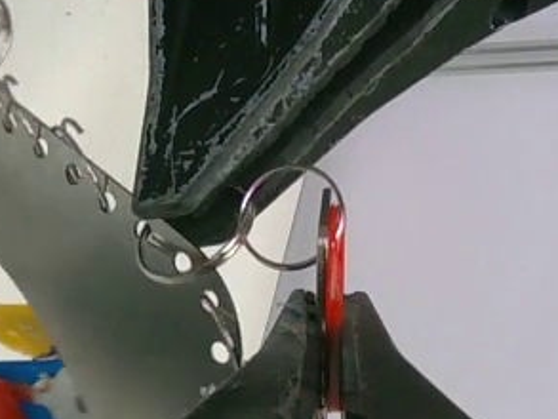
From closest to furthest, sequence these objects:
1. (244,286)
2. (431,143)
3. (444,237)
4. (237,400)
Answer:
(237,400) < (244,286) < (444,237) < (431,143)

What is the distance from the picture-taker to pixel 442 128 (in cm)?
94.7

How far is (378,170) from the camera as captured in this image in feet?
3.120

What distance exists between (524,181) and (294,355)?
2.661 ft

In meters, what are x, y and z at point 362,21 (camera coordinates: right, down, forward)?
(0.015, -0.034, 0.132)

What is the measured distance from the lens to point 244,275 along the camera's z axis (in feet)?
2.646

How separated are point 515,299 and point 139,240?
713 millimetres

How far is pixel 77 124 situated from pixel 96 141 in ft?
0.127

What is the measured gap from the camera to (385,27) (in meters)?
0.140

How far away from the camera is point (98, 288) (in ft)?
0.503

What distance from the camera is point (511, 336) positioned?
30.42 inches

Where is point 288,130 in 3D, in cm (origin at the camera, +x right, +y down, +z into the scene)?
(0.2, -1.4, 13.7)

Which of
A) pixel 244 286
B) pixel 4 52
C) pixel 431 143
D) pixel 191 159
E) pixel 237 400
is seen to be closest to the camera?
pixel 237 400

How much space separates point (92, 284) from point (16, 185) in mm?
27

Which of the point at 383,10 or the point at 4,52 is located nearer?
the point at 383,10

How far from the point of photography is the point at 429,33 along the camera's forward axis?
144mm

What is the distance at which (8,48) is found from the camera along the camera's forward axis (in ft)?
1.646

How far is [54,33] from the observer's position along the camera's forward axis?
547 millimetres

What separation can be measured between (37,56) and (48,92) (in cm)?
2.6

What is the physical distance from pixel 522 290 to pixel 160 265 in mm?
714

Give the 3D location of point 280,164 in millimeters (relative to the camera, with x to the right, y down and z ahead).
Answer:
(1, -8, 139)

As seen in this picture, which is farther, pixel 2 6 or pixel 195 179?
pixel 2 6
